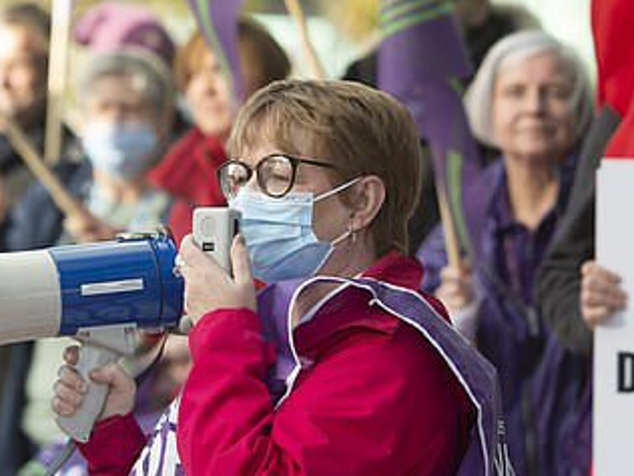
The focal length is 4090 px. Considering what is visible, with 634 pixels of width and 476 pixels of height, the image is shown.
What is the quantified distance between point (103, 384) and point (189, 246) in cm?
36

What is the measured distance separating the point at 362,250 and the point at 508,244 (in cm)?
380

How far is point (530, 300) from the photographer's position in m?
9.56

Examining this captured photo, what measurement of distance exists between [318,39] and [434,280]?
2459cm

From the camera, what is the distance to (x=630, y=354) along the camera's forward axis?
299 inches

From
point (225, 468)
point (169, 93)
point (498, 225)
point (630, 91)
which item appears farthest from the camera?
point (169, 93)

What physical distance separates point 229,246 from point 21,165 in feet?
23.8

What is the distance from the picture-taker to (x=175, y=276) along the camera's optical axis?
19.2 feet

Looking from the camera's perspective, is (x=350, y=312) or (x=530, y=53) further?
(x=530, y=53)

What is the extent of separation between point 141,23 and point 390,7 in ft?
14.8

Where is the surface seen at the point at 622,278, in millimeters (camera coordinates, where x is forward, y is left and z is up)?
(7584, -568, -74)

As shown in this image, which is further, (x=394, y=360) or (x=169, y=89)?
(x=169, y=89)

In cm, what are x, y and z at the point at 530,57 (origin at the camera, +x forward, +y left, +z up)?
(980, -51, 43)

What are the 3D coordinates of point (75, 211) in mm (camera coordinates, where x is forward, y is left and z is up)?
(11281, 668, 72)

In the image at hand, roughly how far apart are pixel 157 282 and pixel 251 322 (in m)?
0.34

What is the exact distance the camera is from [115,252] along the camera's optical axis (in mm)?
5826

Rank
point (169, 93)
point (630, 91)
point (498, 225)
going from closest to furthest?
point (630, 91) → point (498, 225) → point (169, 93)

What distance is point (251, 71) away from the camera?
1100 cm

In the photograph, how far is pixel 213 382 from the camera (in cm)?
542

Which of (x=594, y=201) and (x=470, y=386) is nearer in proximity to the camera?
(x=470, y=386)

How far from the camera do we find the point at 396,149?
5.86 metres

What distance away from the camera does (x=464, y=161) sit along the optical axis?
978 centimetres

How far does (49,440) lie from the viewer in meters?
11.2
